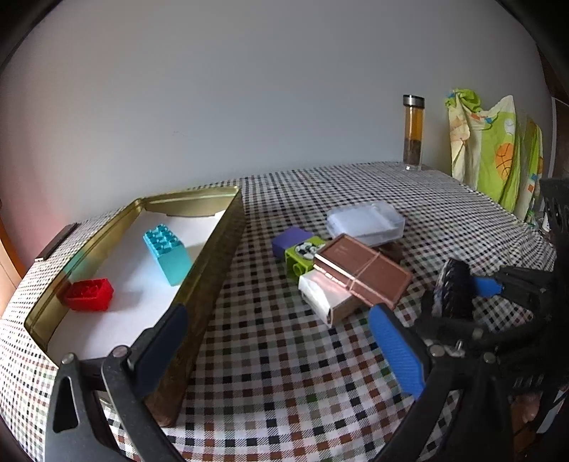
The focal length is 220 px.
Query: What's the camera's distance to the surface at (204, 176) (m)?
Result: ~0.494 m
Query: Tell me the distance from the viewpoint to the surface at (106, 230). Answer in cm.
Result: ~23.8 cm
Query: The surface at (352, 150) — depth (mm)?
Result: ~530 mm
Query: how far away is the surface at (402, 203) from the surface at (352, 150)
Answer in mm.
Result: ~269 mm
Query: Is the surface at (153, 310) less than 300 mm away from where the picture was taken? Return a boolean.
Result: true
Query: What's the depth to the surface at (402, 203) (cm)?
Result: ~33.1 cm
